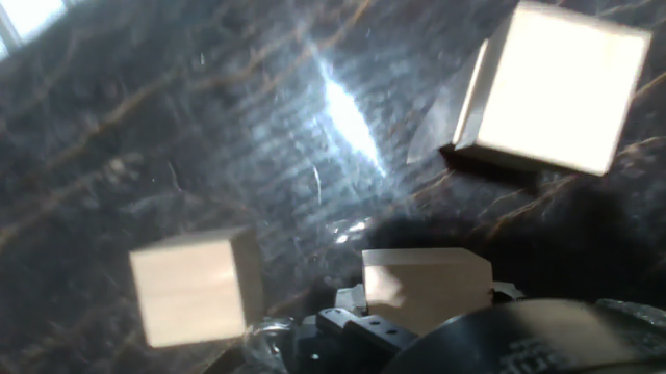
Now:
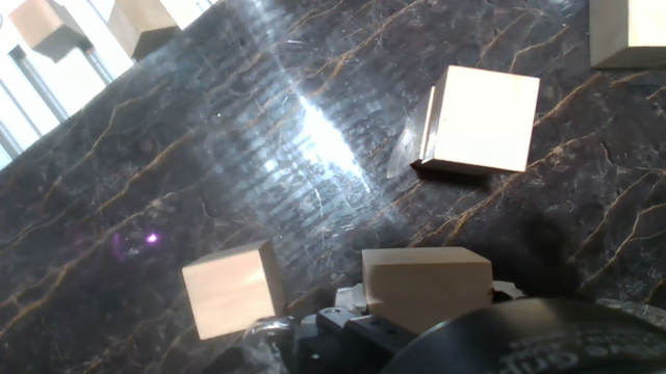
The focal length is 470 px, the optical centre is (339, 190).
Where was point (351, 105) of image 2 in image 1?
[370, 64]
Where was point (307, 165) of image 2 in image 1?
[307, 137]
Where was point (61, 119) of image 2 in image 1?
[12, 47]
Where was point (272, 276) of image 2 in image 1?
[245, 275]
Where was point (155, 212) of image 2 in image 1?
[115, 176]
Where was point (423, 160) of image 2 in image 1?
[457, 145]
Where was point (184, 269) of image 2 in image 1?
[135, 256]
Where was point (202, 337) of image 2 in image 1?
[152, 343]
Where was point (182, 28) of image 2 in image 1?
out of view
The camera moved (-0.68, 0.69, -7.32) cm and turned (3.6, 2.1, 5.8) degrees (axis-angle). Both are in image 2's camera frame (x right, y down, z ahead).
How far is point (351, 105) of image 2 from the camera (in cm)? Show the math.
In image 1: (370, 64)
Lens distortion: small
Without the rotation = (370, 64) rotated by (-3.6, -2.1, -5.8) degrees = (341, 94)
Shift in y = 94 - 105 = -11 px
Pixels from centre = 94 - 190 = -96 px
Depth = (focal length * move down - pixels from centre * move ahead) / shift = (470 * 0.69 - (-96) * (-7.32)) / (-11) = (324.3 - 702.72) / (-11) = -378.42 / (-11) = 34.4 cm
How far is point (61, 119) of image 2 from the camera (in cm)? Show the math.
In image 1: (12, 47)
Lens distortion: small
Without the rotation = (12, 47) rotated by (-3.6, -2.1, -5.8) degrees = (-21, 110)
Shift in x = -21 - 61 = -82 px
Pixels from centre = -21 - 339 = -360 px
Depth = (focal length * move right - pixels from centre * move ahead) / shift = (470 * (-0.68) - (-360) * (-7.32)) / (-82) = (-319.6 - 2635.2) / (-82) = -2954.8 / (-82) = 36.0 cm
